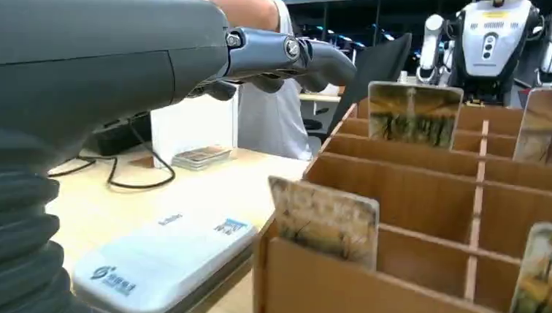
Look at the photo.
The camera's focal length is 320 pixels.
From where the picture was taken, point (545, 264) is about 0.100 m away.
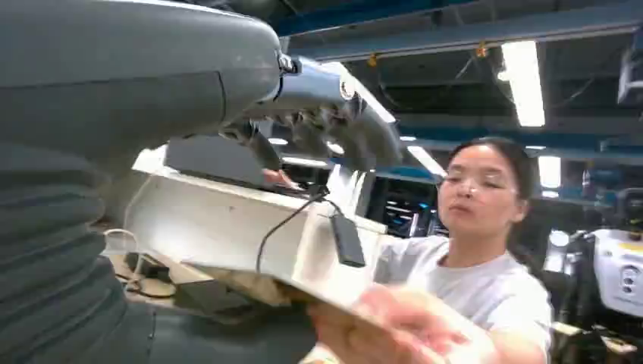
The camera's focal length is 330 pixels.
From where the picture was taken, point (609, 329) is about 1.433 m away.
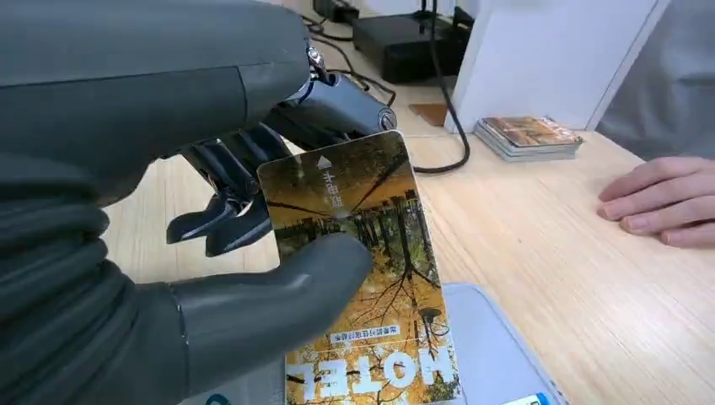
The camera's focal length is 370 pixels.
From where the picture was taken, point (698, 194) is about 0.231 m away.
